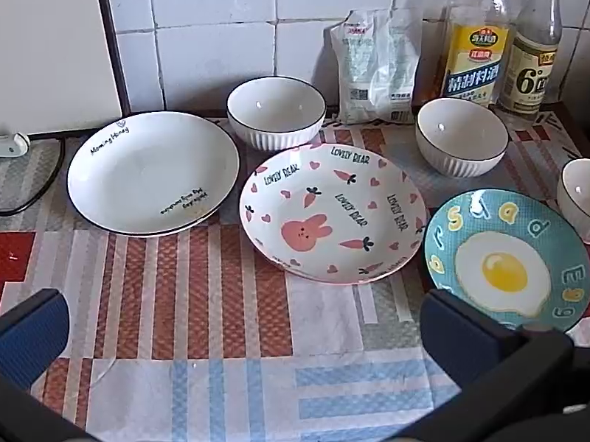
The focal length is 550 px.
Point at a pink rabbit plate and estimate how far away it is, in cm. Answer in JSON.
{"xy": [328, 211], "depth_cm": 60.4}
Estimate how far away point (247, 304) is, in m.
0.52
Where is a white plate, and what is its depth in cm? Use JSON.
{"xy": [160, 172], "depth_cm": 66.1}
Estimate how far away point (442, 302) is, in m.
0.12
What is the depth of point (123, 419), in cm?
43.9
